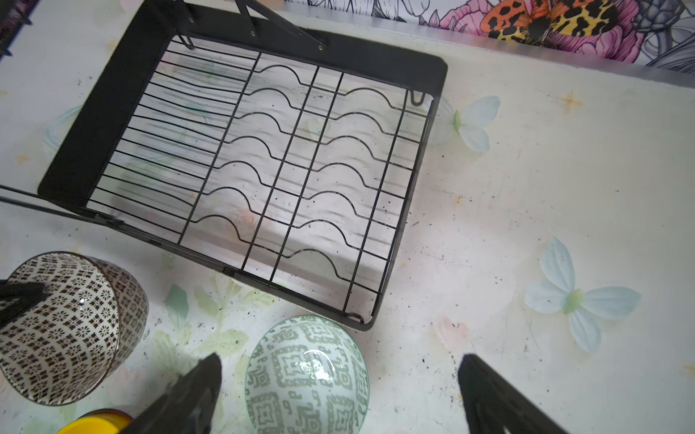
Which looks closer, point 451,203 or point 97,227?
point 451,203

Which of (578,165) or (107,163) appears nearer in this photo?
(578,165)

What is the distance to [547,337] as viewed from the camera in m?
0.27

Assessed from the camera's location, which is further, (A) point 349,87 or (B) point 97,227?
(B) point 97,227

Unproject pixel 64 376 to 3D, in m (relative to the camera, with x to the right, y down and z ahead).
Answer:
(-0.246, 0.121, 0.215)

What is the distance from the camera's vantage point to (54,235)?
1.134ft

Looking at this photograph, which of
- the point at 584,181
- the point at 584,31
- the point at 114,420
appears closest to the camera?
the point at 114,420

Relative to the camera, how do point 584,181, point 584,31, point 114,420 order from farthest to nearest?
point 584,31
point 584,181
point 114,420

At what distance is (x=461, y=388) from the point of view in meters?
0.09

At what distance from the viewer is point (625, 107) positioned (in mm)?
309

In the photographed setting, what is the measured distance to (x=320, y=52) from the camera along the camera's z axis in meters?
0.31

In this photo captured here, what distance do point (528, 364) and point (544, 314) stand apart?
2.13 inches

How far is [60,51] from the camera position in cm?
41.4

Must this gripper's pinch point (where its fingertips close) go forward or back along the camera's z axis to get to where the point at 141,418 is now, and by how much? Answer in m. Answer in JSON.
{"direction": "back", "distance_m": 0.030}

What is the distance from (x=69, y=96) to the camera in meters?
0.39

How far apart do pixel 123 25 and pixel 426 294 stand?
2.061 feet

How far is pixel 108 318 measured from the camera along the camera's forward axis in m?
0.24

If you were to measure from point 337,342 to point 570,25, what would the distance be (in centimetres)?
48.8

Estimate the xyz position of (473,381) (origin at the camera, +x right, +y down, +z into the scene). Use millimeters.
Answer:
(45, 47, 82)

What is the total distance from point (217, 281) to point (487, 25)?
50.6 centimetres

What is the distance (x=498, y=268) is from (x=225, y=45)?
0.47 metres

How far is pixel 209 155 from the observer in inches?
13.23

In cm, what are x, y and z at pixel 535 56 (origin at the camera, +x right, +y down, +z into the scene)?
(27.8, -23.3, 34.7)

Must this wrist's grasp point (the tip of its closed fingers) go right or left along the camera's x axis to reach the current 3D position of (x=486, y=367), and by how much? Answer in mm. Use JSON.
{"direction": "right", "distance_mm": 51}

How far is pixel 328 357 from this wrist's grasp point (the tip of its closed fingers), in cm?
21.0

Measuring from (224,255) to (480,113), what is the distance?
38.0 centimetres

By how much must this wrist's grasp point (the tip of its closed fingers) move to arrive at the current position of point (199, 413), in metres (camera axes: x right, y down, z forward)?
(-0.045, 0.005, -0.016)
